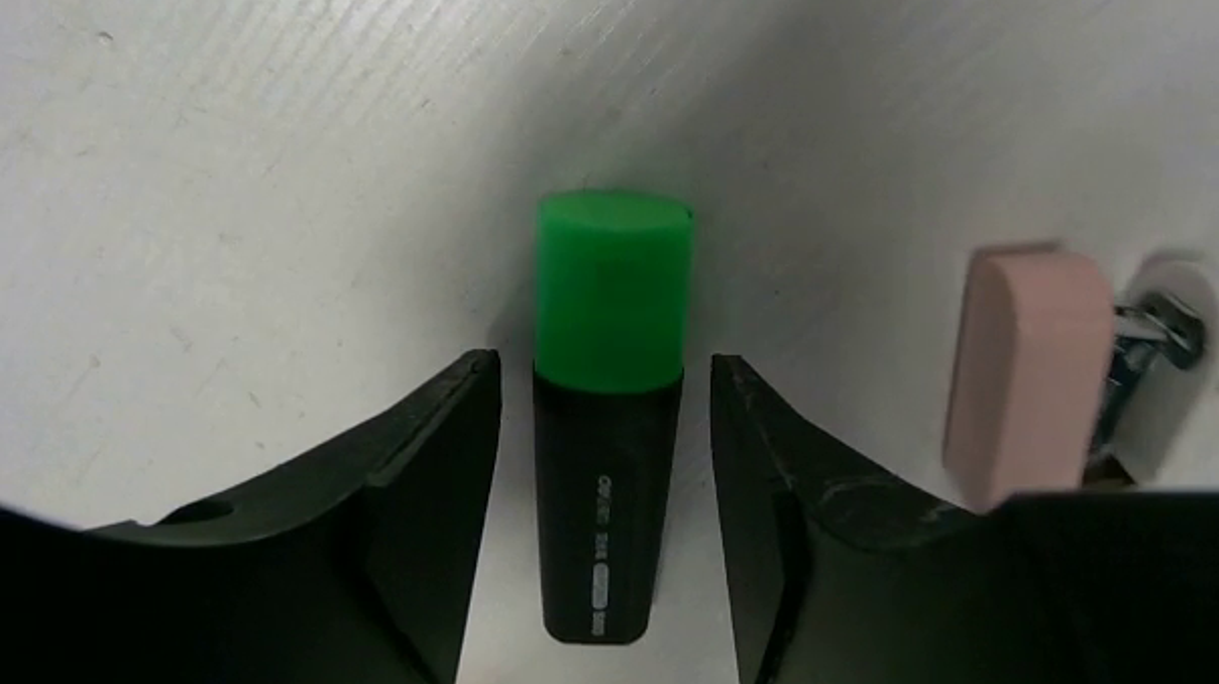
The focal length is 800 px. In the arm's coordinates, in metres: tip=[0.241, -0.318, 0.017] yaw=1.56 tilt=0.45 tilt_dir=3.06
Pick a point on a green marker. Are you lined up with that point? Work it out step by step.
Green marker: pixel (610, 416)
Where the gripper would land: (602, 371)
Error right in the image: about 0.002 m
Error up in the image: about -0.003 m
Image right, in the arm's axes = (cos(yaw), sin(yaw)) = (cos(1.56), sin(1.56)) = (0.011, 1.000)
Image up, in the arm's axes = (-sin(yaw), cos(yaw)) = (-1.000, 0.011)
Move = error right * image right + error up * image up = 0.002 * (0.011, 1.000) + (-0.003) * (-1.000, 0.011) = (0.003, 0.002) m
Target = tip + move = (0.241, -0.318) + (0.003, 0.002) = (0.244, -0.316) m
Distance to move = sqrt(0.003^2 + 0.002^2) = 0.004 m
Lined up (within 0.02 m)? 0.004 < 0.02, so yes
